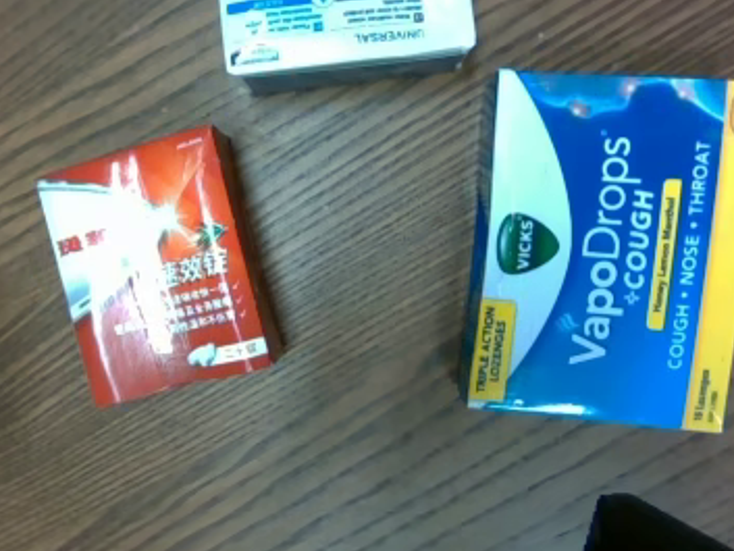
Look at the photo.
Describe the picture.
A red box with Chinese writing, a blue Vicks VapoDrops box and a partly visible white box lie on a brown wood-grain surface, with a dark shape at the bottom right edge.
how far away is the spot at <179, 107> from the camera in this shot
about 256 mm
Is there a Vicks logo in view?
Yes, there is.
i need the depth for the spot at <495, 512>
about 266 mm
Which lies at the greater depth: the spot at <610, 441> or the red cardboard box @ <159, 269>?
the spot at <610, 441>
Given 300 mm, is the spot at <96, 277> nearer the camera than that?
yep
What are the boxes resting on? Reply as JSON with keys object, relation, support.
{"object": "boxes", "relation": "on", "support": "brown wood-grain surface"}
